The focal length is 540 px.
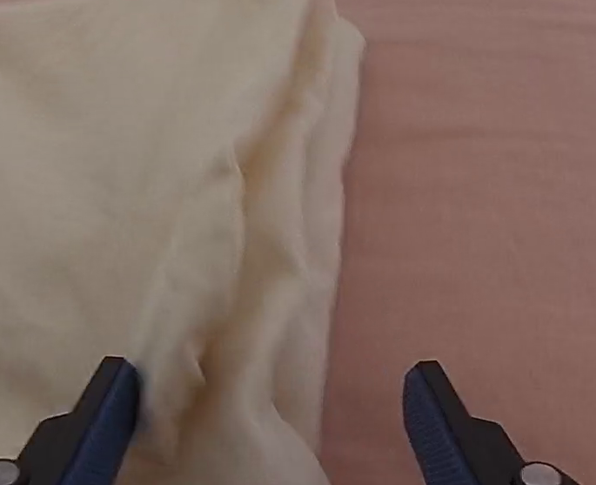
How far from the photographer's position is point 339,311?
15.1cm

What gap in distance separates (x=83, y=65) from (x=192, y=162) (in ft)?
0.217

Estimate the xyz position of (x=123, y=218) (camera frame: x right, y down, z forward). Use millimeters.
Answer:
(-45, -6, 133)

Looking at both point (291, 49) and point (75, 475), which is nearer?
point (75, 475)

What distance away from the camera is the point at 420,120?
0.180 m

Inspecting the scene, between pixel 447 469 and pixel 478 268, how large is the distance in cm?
7.7

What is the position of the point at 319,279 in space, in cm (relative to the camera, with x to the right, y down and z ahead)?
(0.6, 1.0, 14.5)

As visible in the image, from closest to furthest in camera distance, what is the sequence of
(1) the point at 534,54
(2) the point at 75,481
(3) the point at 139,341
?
(2) the point at 75,481
(3) the point at 139,341
(1) the point at 534,54

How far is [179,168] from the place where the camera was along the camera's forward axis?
0.430 feet

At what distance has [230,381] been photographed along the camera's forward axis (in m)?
0.109

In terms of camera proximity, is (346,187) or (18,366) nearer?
(18,366)

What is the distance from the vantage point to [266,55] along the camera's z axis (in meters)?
0.142

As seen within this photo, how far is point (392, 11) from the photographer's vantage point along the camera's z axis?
0.212 metres

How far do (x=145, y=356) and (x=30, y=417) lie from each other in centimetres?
3.9

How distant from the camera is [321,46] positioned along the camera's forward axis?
15.6cm

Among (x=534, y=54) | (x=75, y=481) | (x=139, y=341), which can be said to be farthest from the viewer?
(x=534, y=54)

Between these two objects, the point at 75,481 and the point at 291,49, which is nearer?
the point at 75,481

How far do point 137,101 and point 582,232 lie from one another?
0.458 feet

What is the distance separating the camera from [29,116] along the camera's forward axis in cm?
15.6

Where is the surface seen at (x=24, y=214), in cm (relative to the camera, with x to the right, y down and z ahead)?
(-7.7, -0.8, 13.8)

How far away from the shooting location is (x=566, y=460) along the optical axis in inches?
4.65

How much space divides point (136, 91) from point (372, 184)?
3.11 inches

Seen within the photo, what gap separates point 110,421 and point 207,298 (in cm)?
3.2
